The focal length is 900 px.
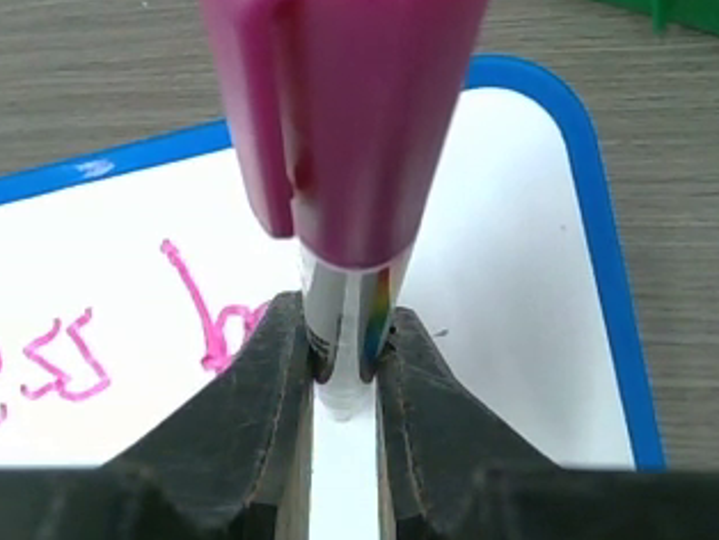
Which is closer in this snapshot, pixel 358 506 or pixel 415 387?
pixel 415 387

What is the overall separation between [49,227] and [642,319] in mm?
183

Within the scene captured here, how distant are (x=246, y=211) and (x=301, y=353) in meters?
0.070

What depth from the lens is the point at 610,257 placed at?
176 millimetres

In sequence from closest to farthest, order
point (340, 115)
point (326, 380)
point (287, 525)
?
point (340, 115) < point (287, 525) < point (326, 380)

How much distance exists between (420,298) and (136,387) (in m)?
0.068

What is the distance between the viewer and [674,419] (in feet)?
0.897

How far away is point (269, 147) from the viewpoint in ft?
0.203

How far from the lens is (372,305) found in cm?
9.7

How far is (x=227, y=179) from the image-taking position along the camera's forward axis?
0.182m

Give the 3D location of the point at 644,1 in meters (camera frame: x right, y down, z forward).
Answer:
(0.098, -0.092, 0.302)

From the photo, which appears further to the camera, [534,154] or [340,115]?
[534,154]

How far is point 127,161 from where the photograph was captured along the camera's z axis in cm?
18.6

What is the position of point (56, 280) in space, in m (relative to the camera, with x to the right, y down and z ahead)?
(-0.066, 0.002, 0.196)

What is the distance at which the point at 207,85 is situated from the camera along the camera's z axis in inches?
14.41

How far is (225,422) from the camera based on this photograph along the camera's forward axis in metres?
0.094

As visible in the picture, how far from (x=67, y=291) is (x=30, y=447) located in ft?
0.136

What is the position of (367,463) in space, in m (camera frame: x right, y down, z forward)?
(0.002, 0.041, 0.196)

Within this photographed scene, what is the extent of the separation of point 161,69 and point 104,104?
0.029 metres

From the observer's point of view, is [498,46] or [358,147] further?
[498,46]

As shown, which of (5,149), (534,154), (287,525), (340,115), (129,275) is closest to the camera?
(340,115)

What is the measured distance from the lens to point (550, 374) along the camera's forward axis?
0.178m

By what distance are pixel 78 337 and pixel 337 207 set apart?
0.144 m
